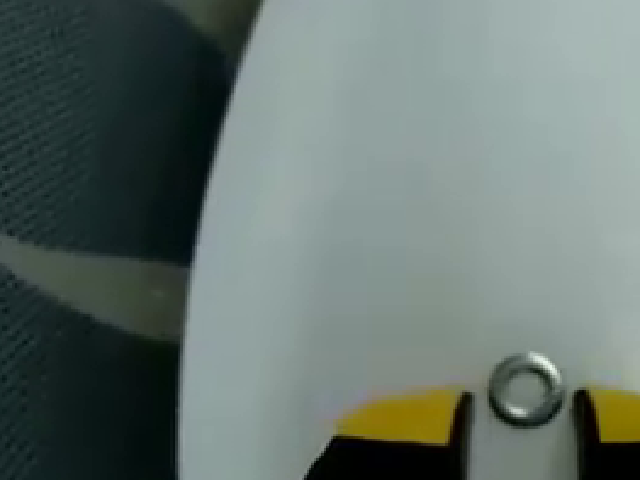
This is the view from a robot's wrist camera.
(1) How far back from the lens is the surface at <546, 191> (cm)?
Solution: Depth: 13.3cm.
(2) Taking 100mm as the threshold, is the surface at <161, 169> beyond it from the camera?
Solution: Yes
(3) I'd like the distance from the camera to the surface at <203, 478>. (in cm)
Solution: Its depth is about 14.8cm.
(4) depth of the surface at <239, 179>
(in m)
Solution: That's 0.172m.
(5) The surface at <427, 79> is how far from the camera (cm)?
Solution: I'd estimate 15.7cm.
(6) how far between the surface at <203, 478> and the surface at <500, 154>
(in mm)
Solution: Approximately 135mm.
